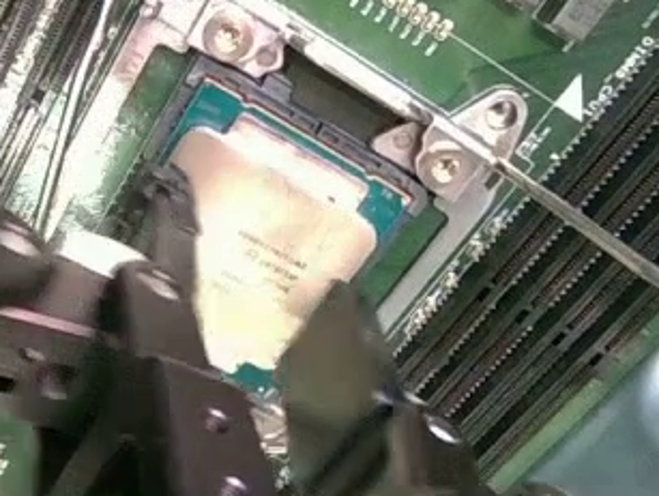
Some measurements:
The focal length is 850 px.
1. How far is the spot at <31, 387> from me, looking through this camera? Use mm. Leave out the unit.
102
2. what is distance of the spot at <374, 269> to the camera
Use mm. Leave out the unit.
179
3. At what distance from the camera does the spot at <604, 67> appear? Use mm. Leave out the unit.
167
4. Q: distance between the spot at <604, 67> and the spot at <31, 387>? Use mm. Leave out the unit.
118
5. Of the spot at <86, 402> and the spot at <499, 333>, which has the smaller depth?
spot at <86, 402>
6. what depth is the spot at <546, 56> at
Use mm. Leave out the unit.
165
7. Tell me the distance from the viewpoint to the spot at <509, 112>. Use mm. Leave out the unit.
168
